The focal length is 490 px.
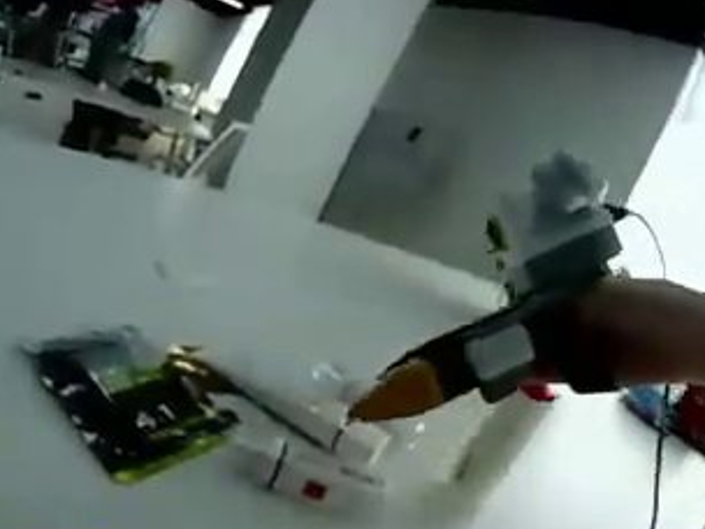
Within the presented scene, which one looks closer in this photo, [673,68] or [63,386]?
[63,386]

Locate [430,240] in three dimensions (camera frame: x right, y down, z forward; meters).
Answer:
(0.539, -0.174, 3.396)

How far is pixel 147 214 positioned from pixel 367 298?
0.415 meters

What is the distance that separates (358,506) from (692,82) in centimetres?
304.1

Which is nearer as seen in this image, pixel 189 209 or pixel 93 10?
pixel 189 209

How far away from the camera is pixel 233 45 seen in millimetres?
6028

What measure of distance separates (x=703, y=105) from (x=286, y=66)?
8.093 feet

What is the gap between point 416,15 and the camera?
9.882 ft

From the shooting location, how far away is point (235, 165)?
2.916 metres

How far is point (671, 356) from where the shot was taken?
225mm

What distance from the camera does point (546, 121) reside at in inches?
115.01

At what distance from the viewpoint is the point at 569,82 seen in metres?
2.848

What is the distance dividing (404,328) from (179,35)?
618.4 centimetres

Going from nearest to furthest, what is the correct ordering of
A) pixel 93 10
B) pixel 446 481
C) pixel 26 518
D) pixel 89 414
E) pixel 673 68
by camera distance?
pixel 26 518 → pixel 89 414 → pixel 446 481 → pixel 673 68 → pixel 93 10

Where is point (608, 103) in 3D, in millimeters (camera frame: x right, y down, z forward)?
(1545, -1037, 2616)

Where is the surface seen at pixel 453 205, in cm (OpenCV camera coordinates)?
(68.7, -41.4, 331.4)

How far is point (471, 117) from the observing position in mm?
3357

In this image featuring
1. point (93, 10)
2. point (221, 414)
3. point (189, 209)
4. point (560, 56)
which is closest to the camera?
point (221, 414)

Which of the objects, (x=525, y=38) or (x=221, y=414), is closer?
(x=221, y=414)

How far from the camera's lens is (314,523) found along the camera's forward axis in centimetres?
30.2

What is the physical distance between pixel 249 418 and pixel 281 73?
2.756 metres

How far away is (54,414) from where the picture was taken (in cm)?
28.0

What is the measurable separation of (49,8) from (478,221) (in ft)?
14.911
